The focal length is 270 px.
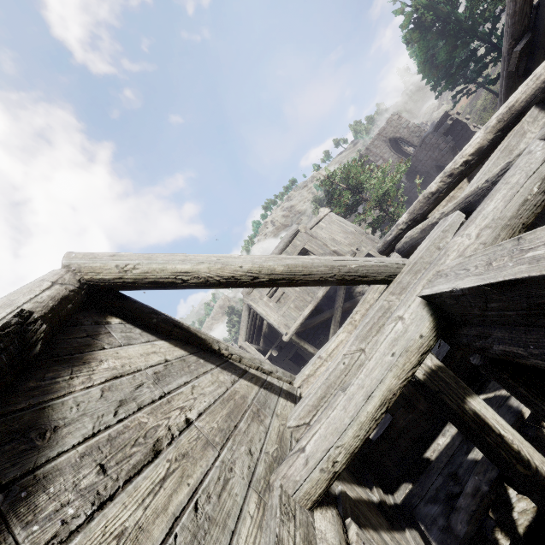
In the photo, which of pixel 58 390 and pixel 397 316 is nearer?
pixel 58 390

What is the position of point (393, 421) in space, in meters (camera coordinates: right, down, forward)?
(2.72, 3.35, 6.16)

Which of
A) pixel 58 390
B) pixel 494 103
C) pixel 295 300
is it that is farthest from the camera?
pixel 494 103

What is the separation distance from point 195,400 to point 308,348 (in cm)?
1117

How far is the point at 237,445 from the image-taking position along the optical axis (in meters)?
2.67

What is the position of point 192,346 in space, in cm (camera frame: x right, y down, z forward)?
(-121, 111, 411)

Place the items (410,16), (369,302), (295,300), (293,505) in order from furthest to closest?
(410,16) > (295,300) > (369,302) > (293,505)

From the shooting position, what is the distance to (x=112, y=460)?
1.65 meters

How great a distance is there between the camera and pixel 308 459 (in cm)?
238

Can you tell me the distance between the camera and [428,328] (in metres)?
2.48

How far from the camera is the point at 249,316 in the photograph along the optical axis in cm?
1568

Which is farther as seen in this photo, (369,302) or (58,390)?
(369,302)

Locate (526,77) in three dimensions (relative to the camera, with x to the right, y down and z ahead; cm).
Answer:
(610, -469, 657)

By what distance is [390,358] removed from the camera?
2458 millimetres

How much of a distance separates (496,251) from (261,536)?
2.56m

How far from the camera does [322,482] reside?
2.35 m

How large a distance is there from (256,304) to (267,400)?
30.1ft

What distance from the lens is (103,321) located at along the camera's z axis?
9.84ft

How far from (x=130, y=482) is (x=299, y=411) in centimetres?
270

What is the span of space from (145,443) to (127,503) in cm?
46

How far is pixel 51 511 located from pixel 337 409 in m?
2.00

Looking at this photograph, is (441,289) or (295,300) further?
(295,300)

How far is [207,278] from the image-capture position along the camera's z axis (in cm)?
340
